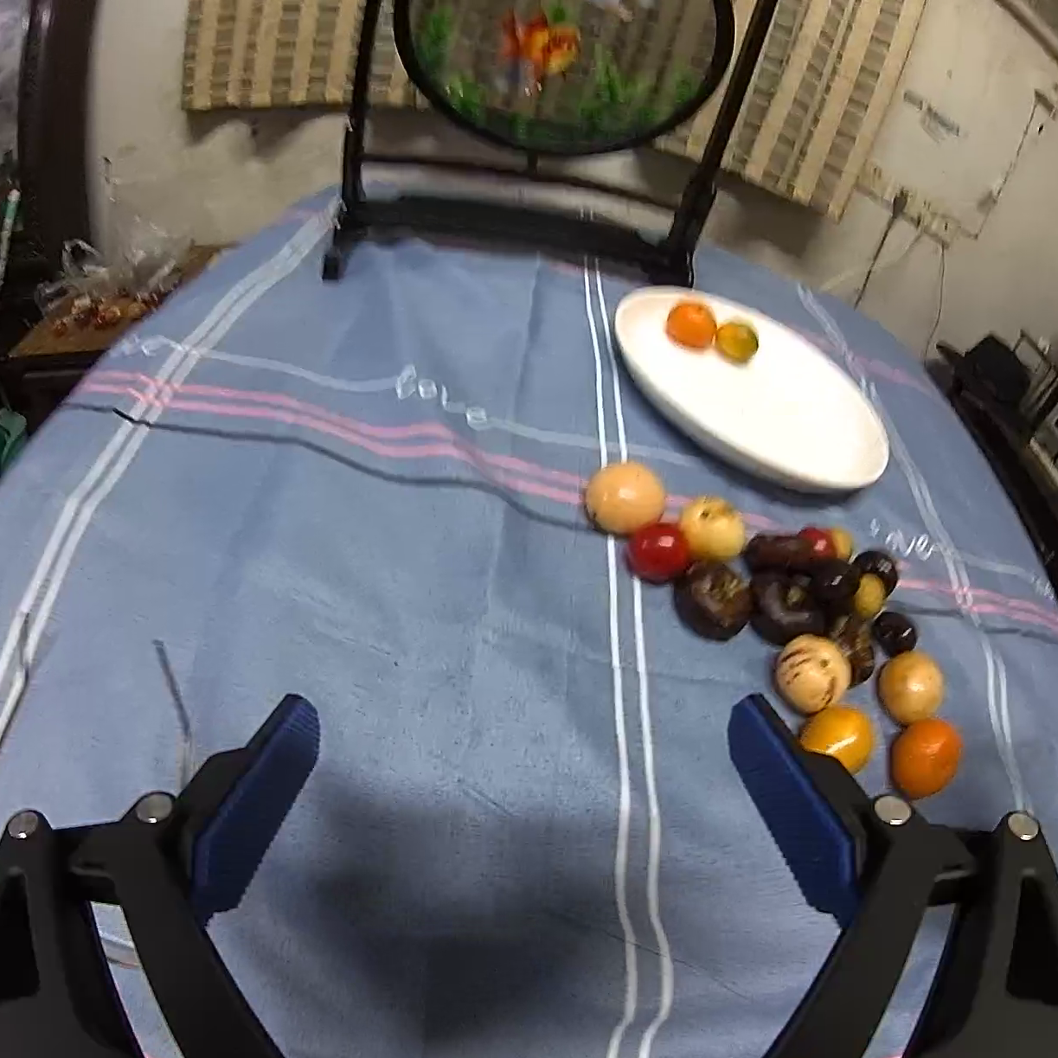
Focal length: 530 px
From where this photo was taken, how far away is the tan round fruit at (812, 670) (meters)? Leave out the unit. 0.230
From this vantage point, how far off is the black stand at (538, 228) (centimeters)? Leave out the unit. 46.5
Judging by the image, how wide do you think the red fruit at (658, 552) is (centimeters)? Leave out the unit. 3.3
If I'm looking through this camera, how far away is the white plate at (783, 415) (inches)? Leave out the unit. 15.9
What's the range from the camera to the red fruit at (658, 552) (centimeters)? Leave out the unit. 26.4
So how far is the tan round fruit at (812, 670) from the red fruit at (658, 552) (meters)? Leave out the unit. 0.101
